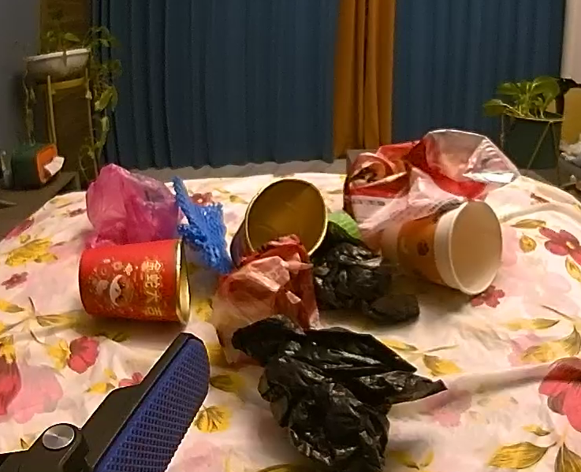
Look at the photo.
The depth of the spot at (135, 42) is 295.3 cm.
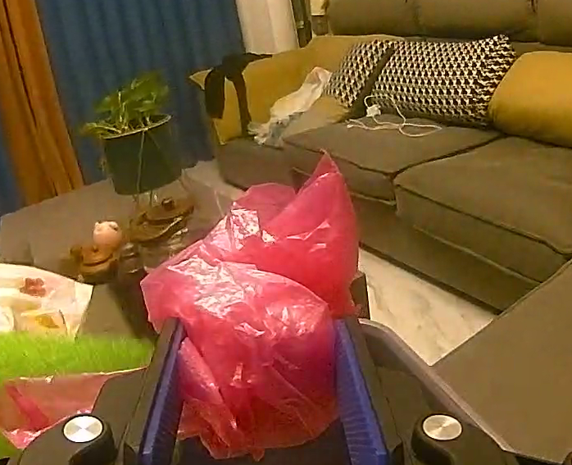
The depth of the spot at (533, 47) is 161.2 cm.
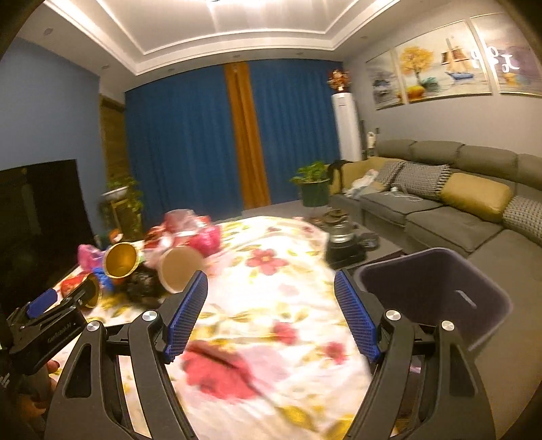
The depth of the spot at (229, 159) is 297.0 cm.
